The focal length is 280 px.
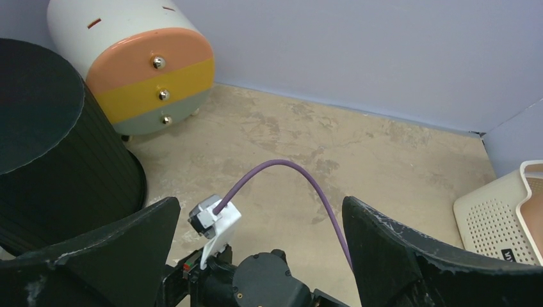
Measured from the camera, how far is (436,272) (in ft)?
0.211

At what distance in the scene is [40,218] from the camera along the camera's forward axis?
318 mm

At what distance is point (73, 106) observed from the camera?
0.959ft

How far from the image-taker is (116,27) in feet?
1.282

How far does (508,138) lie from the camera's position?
0.833m

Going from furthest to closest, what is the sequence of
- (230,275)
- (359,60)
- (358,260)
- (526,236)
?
(359,60)
(526,236)
(230,275)
(358,260)

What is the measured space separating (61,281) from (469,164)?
0.961m

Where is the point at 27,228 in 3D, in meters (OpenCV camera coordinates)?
(-0.294, 0.085, 0.323)

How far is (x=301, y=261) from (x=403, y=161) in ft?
1.309

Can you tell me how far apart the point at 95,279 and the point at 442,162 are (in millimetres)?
869

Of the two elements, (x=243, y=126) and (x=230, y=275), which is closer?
(x=230, y=275)

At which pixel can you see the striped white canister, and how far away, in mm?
[140,71], 429 mm

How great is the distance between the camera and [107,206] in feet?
1.325

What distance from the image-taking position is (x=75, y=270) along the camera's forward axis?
0.069 metres

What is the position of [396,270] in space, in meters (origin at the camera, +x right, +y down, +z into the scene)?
(0.037, 0.035, 0.084)

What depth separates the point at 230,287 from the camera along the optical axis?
307 mm

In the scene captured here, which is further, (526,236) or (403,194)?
(403,194)

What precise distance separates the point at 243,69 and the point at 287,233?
411 mm
